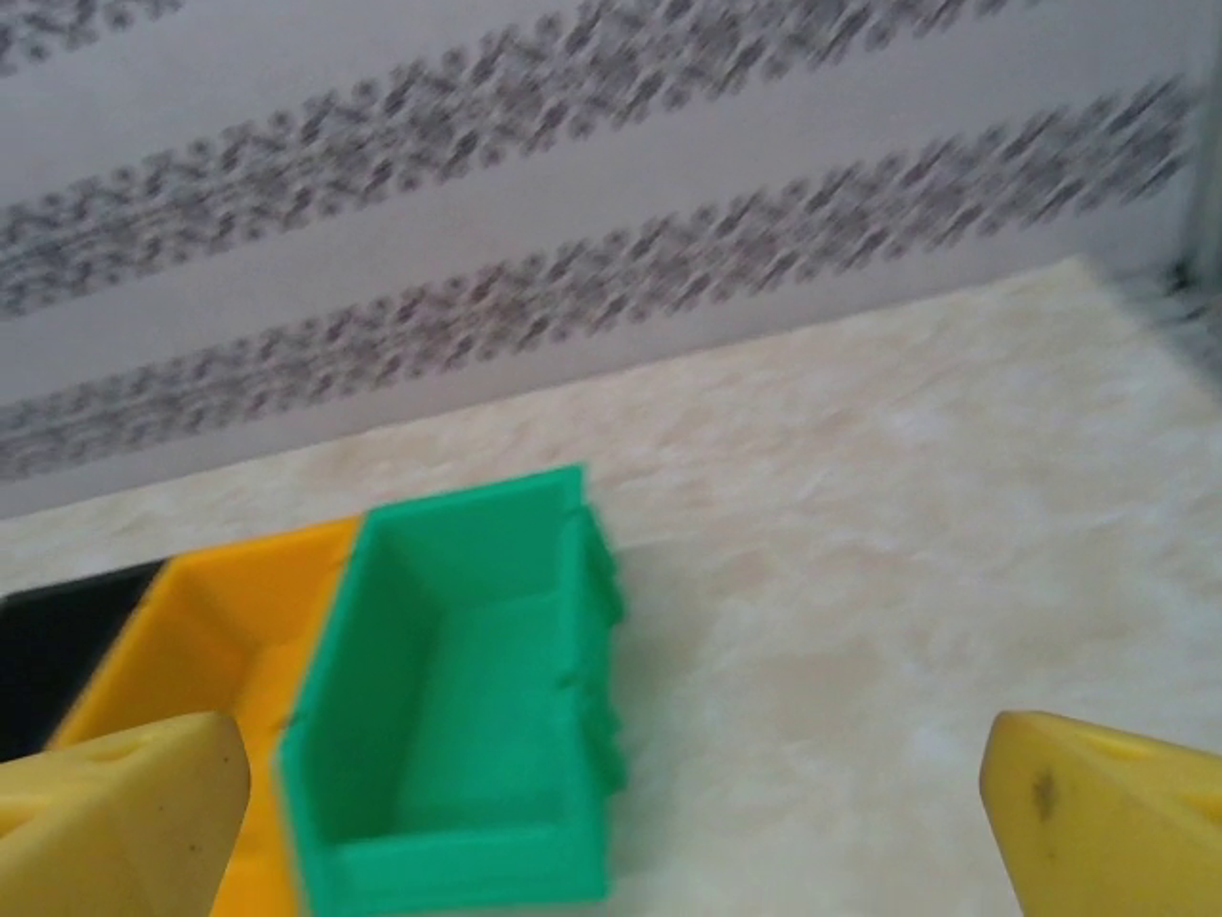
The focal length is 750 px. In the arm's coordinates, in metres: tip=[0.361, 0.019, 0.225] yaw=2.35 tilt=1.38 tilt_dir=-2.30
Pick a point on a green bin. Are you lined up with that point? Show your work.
Green bin: at (459, 860)
Where the gripper would land if lowered vertically: below the picture
Error right in the picture ≈ -0.111 m
Error up in the picture ≈ 0.076 m
Picture right, in the arm's axes = (cos(yaw), sin(yaw)) = (cos(2.35), sin(2.35)) = (-0.703, 0.711)
Picture up, in the arm's axes = (-sin(yaw), cos(yaw)) = (-0.711, -0.703)
Move = error right · picture right + error up · picture up = -0.111 · (-0.703, 0.711) + 0.076 · (-0.711, -0.703) = (0.024, -0.132) m
New position = tip + move = (0.361, 0.019) + (0.024, -0.132) = (0.385, -0.113) m
Distance to move = √(0.024² + (-0.132)²) = 0.134 m
Lined up (within 0.02 m)? 0.134 ≥ 0.02, so no
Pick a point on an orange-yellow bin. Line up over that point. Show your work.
Orange-yellow bin: at (230, 564)
Where the gripper would land if lowered vertically: below the picture
Error right in the picture ≈ -0.252 m
Error up in the picture ≈ 0.232 m
Picture right, in the arm's axes = (cos(yaw), sin(yaw)) = (cos(2.35), sin(2.35)) = (-0.703, 0.711)
Picture up, in the arm's axes = (-sin(yaw), cos(yaw)) = (-0.711, -0.703)
Move = error right · picture right + error up · picture up = -0.252 · (-0.703, 0.711) + 0.232 · (-0.711, -0.703) = (0.012, -0.342) m
New position = tip + move = (0.361, 0.019) + (0.012, -0.342) = (0.373, -0.323) m
Distance to move = √(0.012² + (-0.342)²) = 0.342 m
Lined up already (within 0.02 m)? 0.342 ≥ 0.02, so no
